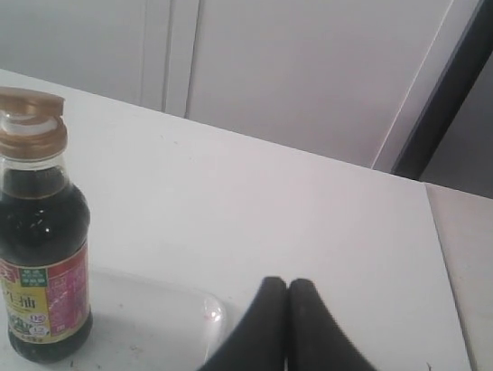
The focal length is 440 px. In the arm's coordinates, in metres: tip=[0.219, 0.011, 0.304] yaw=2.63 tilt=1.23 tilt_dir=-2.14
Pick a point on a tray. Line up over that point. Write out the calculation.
Tray: pixel (172, 313)
Going straight down, the gripper lands: below the picture
Gap right in the picture: about -0.057 m
Gap up in the picture: about 0.201 m
Picture right, in the arm's axes = (cos(yaw), sin(yaw)) = (cos(2.63), sin(2.63)) = (-0.872, 0.490)
Picture up, in the arm's axes = (-sin(yaw), cos(yaw)) = (-0.490, -0.872)
Move = gap right * picture right + gap up * picture up = -0.057 * (-0.872, 0.490) + 0.201 * (-0.490, -0.872) = (-0.049, -0.203) m
New position = tip + move = (0.219, 0.011) + (-0.049, -0.203) = (0.170, -0.192) m
Distance to move = sqrt((-0.049)^2 + (-0.203)^2) = 0.209 m
Already lined up (within 0.02 m)? 0.209 >= 0.02, so no
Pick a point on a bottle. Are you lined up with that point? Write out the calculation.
Bottle: pixel (41, 259)
Going straight down, the gripper lands: below the picture
Gap right in the picture: about -0.140 m
Gap up in the picture: about 0.136 m
Picture right, in the arm's axes = (cos(yaw), sin(yaw)) = (cos(2.63), sin(2.63)) = (-0.872, 0.490)
Picture up, in the arm's axes = (-sin(yaw), cos(yaw)) = (-0.490, -0.872)
Move = gap right * picture right + gap up * picture up = -0.140 * (-0.872, 0.490) + 0.136 * (-0.490, -0.872) = (0.055, -0.187) m
New position = tip + move = (0.219, 0.011) + (0.055, -0.187) = (0.274, -0.176) m
Distance to move = sqrt(0.055^2 + (-0.187)^2) = 0.195 m
Lined up (within 0.02 m)? 0.195 >= 0.02, so no
